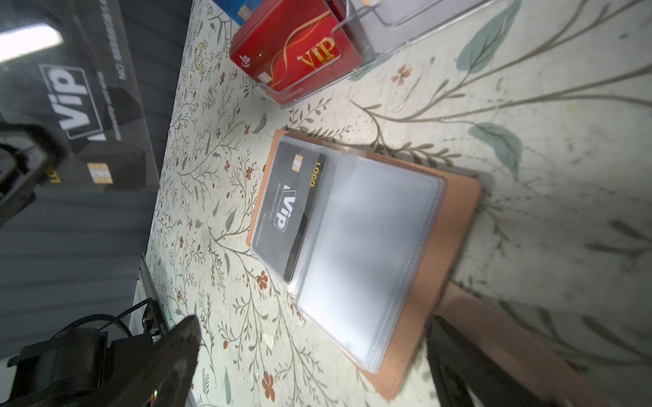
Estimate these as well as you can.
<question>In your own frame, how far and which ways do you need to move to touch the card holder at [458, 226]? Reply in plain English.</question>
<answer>Approximately 6.2 cm right, 3.5 cm up and 1.9 cm forward.</answer>
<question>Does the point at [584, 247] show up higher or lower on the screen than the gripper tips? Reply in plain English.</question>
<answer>The point at [584, 247] is higher in the image.</answer>
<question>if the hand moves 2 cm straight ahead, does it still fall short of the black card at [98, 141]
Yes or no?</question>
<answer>yes</answer>
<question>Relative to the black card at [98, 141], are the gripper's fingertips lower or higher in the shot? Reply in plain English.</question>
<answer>In the shot, the gripper's fingertips appear lower than the black card at [98, 141].</answer>
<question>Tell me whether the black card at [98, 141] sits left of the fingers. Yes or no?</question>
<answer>yes</answer>
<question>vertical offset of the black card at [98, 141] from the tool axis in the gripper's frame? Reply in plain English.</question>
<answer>I'd say 6.0 cm up.</answer>
